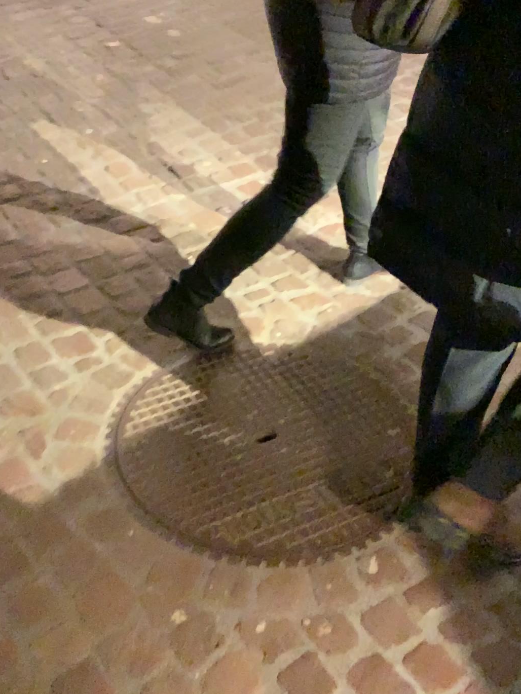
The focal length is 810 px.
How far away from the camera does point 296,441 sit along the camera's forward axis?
1.86 meters

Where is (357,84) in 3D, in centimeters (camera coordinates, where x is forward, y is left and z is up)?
(165, -19, 52)

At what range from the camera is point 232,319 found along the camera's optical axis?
2220 mm

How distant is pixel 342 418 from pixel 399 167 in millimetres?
848

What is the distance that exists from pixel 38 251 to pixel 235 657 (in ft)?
4.80

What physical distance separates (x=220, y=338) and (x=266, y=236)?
0.37 metres

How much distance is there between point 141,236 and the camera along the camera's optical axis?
2560mm

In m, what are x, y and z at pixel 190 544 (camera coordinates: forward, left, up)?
(1.60, 0.14, -0.39)

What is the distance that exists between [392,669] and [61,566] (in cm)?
64

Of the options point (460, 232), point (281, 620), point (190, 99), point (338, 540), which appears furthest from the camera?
point (190, 99)

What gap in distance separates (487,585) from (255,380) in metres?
0.74

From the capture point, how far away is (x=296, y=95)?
1673 millimetres

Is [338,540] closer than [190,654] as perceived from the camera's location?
No

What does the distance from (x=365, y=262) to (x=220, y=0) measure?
2.68 metres

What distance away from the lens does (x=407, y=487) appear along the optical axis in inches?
68.6

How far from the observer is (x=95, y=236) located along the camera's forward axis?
2.53 m

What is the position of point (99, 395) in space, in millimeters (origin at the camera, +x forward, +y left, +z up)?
(1940, 389, -118)

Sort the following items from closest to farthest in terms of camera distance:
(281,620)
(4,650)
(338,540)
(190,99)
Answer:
(4,650), (281,620), (338,540), (190,99)

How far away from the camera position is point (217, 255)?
191 centimetres

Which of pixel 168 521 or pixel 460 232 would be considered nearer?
pixel 460 232

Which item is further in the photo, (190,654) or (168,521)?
(168,521)

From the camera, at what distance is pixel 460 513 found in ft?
4.78

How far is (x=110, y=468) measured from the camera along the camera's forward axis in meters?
1.75
